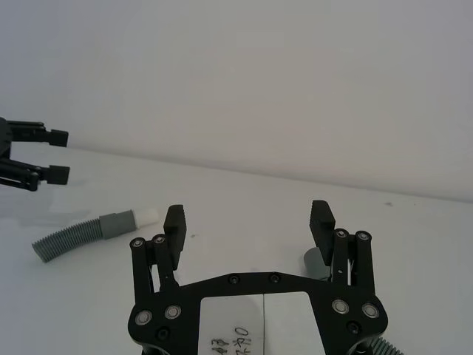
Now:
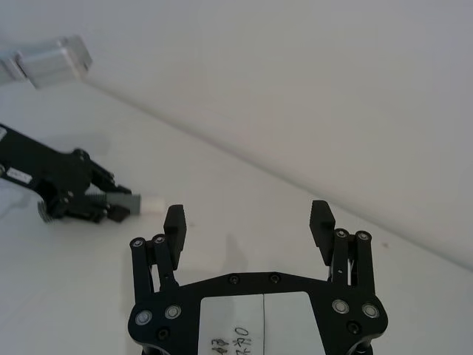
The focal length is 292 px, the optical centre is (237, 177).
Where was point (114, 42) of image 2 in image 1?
[70, 98]
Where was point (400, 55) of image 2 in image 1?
[326, 26]
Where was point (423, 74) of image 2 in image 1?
[350, 36]
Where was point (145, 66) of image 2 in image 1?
[105, 112]
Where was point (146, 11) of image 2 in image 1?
[94, 59]
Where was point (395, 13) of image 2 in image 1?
out of view
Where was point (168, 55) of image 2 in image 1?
[124, 93]
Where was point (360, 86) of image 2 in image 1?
[302, 65]
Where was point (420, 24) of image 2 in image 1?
out of view
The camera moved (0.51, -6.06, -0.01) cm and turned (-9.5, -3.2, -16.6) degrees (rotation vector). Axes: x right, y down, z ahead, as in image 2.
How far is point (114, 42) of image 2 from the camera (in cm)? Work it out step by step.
Match in image 1: (70, 98)
Lens distortion: small
Corrected for the turn = (70, 98) rotated by (9.5, 3.2, 16.6) degrees = (117, 1)
Shift in y = 1 - 42 = -41 px
Pixels from centre = 1 - 177 = -176 px
Depth = (focal length * move down - pixels from centre * move ahead) / shift = (292 * (-6.06) - (-176) * (-0.01)) / (-41) = (-1769.52 - 1.76) / (-41) = -1771.28 / (-41) = 43.2 cm
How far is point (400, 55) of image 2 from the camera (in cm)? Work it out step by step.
Match in image 1: (326, 26)
Lens distortion: small
Corrected for the turn = (326, 26) rotated by (9.5, 3.2, 16.6) degrees = (406, -6)
Shift in y = -6 - 55 = -61 px
Pixels from centre = -6 - 177 = -183 px
Depth = (focal length * move down - pixels from centre * move ahead) / shift = (292 * (-6.06) - (-183) * (-0.01)) / (-61) = (-1769.52 - 1.83) / (-61) = -1771.35 / (-61) = 29.0 cm
